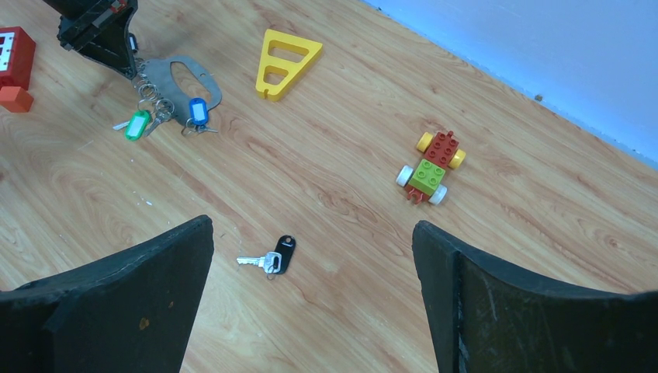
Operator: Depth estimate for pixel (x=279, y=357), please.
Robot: 35.4 cm
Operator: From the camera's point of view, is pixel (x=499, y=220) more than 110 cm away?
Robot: no
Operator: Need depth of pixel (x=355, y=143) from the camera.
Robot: 47.4 cm
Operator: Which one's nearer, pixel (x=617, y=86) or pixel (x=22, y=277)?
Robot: pixel (x=22, y=277)
